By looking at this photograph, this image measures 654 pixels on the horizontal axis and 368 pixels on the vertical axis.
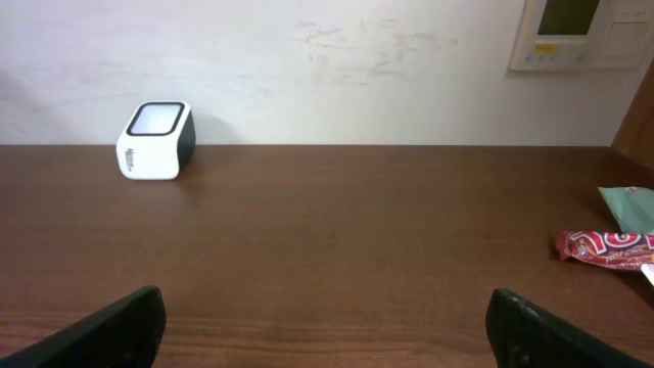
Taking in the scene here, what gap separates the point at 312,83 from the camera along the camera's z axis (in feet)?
1.93

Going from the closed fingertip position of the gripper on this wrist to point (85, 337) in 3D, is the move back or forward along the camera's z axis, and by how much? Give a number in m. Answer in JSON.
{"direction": "back", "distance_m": 0.029}

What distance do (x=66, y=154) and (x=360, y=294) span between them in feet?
1.92

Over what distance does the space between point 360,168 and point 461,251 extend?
0.23 m

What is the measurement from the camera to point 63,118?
1.991ft

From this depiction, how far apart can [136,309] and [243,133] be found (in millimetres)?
572

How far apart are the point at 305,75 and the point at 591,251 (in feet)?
1.54

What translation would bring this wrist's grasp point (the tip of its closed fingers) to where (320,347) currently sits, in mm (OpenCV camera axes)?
(-3, 98, 173)

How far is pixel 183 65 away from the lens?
1.865 feet

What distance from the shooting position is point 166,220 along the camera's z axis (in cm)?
41.9

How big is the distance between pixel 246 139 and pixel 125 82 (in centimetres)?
23.0

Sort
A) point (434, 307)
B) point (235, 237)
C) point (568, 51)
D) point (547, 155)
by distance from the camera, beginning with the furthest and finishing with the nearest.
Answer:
point (547, 155) > point (568, 51) > point (235, 237) > point (434, 307)

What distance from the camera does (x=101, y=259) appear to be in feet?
1.16

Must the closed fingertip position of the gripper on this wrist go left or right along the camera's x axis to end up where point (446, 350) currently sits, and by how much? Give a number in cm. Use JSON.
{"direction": "right", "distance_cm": 9.9}

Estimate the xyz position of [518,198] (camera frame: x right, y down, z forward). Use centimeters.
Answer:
(28.1, 2.3, 47.6)

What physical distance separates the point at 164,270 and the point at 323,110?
1.270ft

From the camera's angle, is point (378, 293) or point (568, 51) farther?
point (568, 51)

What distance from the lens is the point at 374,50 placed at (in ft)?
1.84

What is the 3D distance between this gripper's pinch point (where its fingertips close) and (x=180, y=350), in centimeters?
22.7

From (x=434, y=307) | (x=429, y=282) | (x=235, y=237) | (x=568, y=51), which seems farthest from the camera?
(x=568, y=51)

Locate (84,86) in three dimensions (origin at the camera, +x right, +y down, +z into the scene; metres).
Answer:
(-0.424, -0.170, 0.580)

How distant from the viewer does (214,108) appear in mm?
605

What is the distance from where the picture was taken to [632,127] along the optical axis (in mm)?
618

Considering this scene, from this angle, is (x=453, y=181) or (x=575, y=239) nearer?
(x=575, y=239)

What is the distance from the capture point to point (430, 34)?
551mm

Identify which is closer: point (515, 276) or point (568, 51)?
point (515, 276)

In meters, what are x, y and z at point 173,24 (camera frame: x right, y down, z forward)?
(-0.246, -0.259, 0.536)
